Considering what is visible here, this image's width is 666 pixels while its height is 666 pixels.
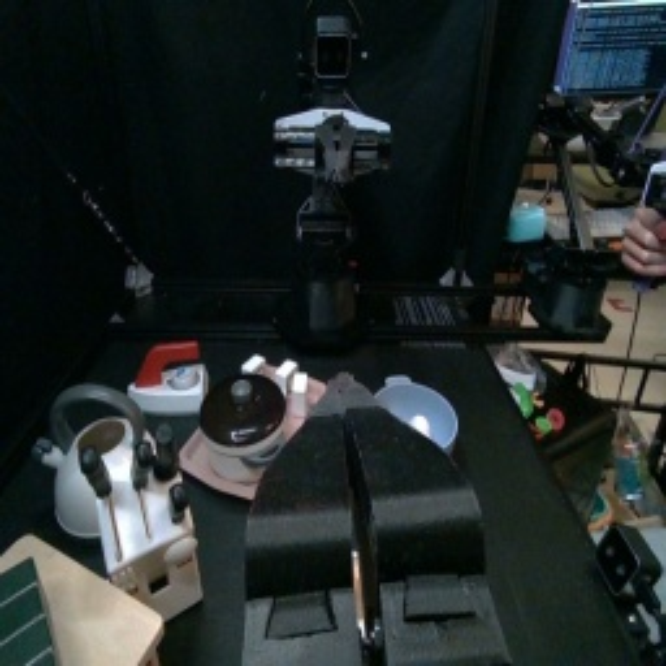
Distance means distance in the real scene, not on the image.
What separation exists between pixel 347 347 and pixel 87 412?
0.415 metres

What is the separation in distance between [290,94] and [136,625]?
73.0 cm

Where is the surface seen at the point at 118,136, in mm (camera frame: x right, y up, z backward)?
(-421, 292, -789)

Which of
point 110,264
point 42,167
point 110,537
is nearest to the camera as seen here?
point 110,537

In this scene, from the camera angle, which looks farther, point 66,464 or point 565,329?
point 565,329

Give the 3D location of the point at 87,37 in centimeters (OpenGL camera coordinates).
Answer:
(-42.6, 38.6, -69.5)

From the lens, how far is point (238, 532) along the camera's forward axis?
0.464 meters

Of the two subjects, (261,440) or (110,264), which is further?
(110,264)

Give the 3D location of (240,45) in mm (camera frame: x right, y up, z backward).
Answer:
(-178, 415, -771)

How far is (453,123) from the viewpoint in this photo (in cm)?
81.9

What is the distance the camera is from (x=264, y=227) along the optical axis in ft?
2.913

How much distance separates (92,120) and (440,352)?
2.265 feet

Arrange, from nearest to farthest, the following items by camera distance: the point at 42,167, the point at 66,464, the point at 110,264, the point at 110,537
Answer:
the point at 110,537, the point at 66,464, the point at 42,167, the point at 110,264

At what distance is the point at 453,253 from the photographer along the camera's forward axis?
912 mm

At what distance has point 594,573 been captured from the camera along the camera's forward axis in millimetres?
440

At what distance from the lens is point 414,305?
0.855 meters

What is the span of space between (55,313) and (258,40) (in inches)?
20.05

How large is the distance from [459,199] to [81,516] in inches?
31.00

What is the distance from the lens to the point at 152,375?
1.949 feet

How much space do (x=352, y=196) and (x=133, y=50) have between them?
467mm

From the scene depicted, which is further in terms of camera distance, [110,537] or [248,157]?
[248,157]

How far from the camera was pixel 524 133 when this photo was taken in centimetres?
79.4

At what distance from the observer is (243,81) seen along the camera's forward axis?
0.791 metres
